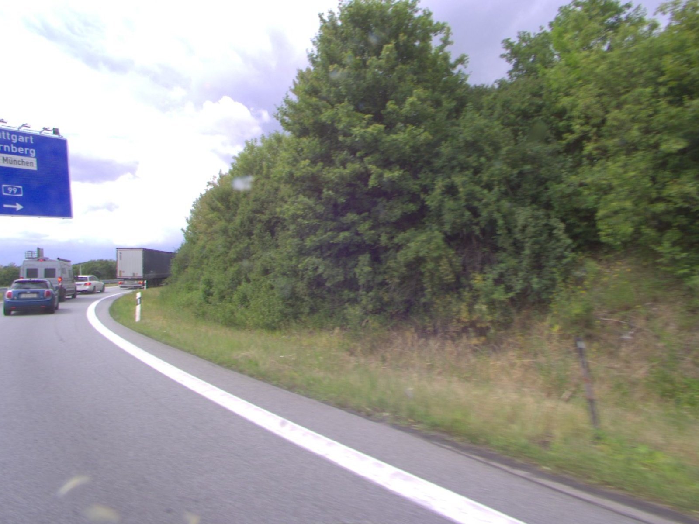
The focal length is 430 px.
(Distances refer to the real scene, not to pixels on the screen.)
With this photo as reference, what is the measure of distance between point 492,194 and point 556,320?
275 centimetres

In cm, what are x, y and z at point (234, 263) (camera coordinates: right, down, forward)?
(-465, 6, 1728)

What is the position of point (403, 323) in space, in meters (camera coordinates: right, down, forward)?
(1.27, 1.40, 10.08)

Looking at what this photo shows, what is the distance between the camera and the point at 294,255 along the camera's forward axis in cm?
1287

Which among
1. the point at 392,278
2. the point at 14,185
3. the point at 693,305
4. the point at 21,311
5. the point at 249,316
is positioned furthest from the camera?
the point at 14,185

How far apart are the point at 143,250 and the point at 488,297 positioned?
4170 cm

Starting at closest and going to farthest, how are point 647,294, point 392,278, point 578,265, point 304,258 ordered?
point 647,294
point 578,265
point 392,278
point 304,258

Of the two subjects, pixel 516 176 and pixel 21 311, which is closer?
pixel 516 176

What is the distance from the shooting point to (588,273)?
29.1 ft

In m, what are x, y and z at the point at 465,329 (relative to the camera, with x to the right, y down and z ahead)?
(2.41, 1.34, 8.91)

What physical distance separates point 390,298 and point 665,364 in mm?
5482

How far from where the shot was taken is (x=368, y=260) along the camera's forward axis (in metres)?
10.2

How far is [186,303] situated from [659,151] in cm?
1844

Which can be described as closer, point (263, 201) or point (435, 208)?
point (435, 208)

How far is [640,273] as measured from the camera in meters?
8.29

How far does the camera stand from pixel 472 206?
9.57 metres

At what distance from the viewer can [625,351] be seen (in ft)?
22.6

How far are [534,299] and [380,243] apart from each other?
4408mm

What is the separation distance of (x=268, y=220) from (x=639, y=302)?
10.6m

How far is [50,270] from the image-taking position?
26499 mm

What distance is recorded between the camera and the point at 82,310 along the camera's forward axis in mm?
18924

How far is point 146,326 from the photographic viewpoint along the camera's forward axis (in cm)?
1214
